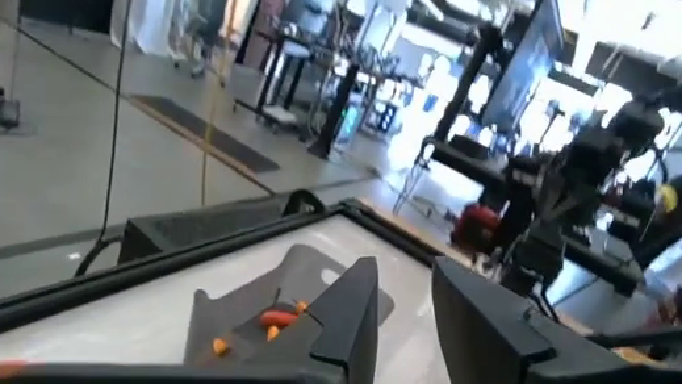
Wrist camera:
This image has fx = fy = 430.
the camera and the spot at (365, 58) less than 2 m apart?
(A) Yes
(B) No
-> (B)
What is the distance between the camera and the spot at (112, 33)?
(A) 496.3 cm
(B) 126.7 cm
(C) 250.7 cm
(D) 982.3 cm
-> (A)
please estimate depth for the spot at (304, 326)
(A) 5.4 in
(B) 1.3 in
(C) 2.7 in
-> (C)
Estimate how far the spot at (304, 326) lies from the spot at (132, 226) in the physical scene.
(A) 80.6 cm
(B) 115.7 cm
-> (B)
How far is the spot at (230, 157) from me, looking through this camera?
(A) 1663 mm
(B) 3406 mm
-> (B)
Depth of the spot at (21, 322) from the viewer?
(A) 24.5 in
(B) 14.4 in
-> (B)
